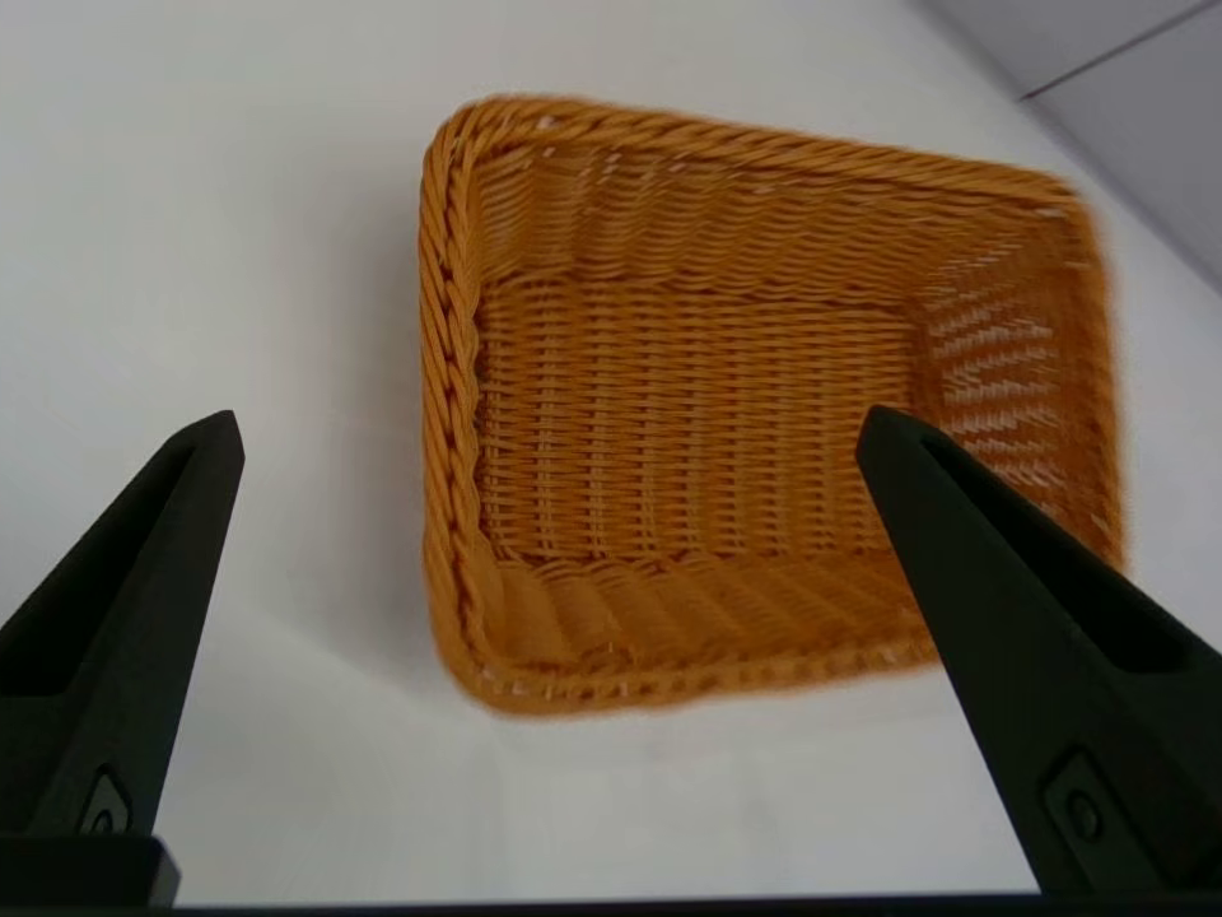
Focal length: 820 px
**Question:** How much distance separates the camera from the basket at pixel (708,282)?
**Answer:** 38.5 cm from the camera.

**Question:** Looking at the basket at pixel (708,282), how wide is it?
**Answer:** The basket at pixel (708,282): about 21.2 cm.

